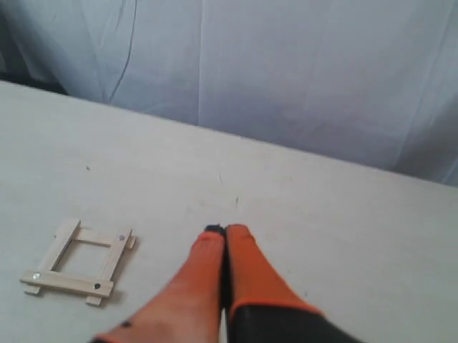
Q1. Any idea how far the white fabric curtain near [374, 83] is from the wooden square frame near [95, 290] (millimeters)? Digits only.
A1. 609

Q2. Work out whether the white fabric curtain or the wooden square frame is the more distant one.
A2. white fabric curtain

